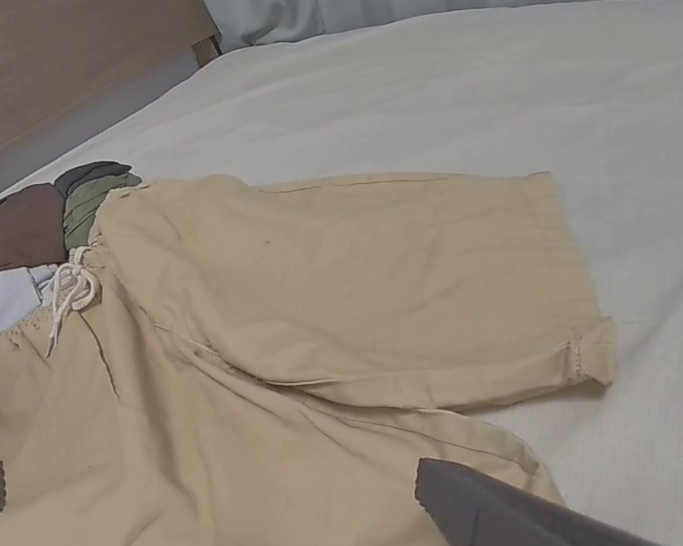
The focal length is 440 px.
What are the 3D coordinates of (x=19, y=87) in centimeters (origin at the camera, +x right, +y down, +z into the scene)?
(-76.0, -46.0, 82.1)

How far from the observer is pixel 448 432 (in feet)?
0.684

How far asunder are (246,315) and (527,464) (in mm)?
179

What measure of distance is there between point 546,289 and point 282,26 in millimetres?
1287

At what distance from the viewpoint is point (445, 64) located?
69.4 cm

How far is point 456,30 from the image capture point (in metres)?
0.871

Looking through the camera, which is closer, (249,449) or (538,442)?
(538,442)

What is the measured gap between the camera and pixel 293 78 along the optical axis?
845mm

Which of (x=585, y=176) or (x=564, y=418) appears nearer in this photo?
(x=564, y=418)

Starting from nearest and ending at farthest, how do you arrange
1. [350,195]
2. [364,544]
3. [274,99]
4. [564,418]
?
[364,544] < [564,418] < [350,195] < [274,99]

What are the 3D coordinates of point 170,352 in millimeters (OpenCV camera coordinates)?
(-115, 56, 286)

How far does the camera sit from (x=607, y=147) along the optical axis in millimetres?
389

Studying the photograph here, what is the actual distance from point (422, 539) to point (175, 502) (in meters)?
0.124

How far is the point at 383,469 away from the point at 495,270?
5.79 inches

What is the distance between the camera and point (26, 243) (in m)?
0.456

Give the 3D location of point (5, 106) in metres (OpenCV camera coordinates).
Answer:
(-0.778, -0.404, 0.798)

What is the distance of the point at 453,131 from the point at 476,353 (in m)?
0.319

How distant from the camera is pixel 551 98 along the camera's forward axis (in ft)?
1.639

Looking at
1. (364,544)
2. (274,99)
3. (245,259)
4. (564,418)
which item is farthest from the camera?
(274,99)

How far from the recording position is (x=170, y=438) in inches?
9.34

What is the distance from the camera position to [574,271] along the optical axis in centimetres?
27.4

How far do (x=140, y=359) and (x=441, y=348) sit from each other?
19.5 cm
